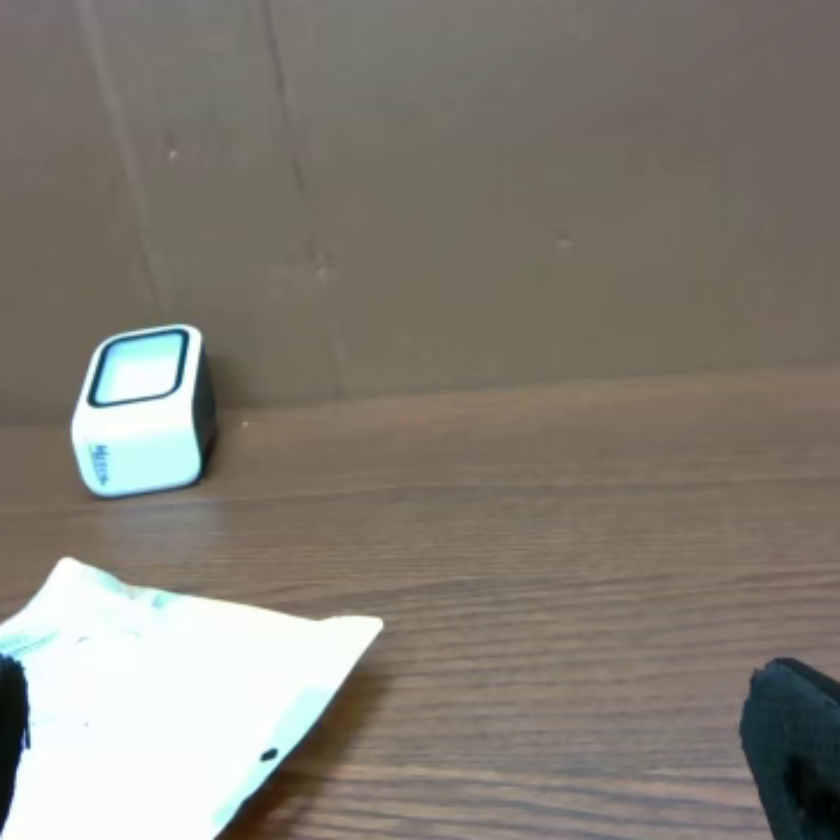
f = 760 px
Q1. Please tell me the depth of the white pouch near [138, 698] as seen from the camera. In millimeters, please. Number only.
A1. 327

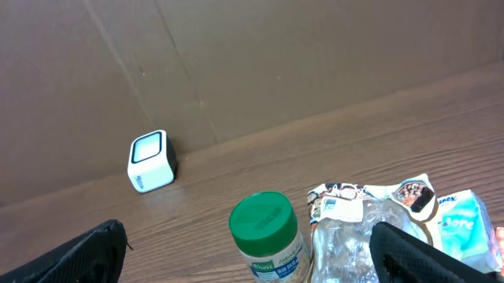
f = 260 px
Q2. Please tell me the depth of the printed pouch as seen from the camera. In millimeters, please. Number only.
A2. 298

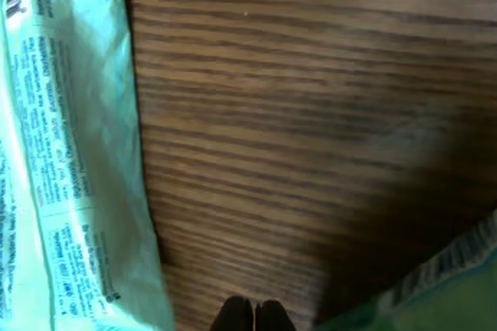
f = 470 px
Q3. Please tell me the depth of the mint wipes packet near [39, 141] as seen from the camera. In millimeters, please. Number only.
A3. 116

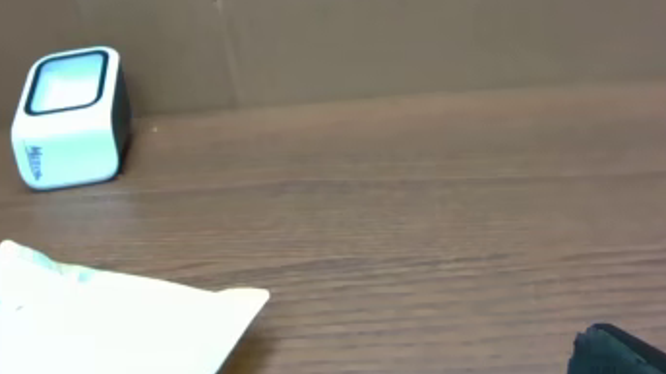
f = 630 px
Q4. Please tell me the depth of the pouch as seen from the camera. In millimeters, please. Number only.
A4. 346

